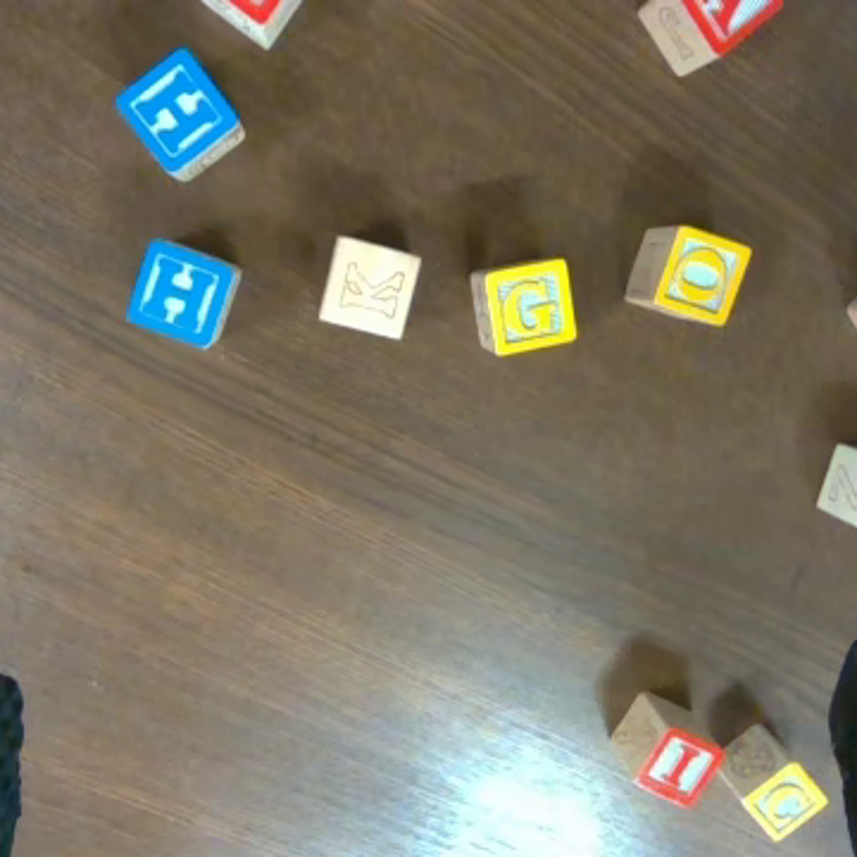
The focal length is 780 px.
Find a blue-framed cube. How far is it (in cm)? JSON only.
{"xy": [189, 282], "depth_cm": 26.8}
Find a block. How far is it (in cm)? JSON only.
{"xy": [177, 110], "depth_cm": 25.6}
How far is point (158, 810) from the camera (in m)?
0.341
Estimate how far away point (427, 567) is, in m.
0.330
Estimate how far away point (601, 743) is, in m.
0.357
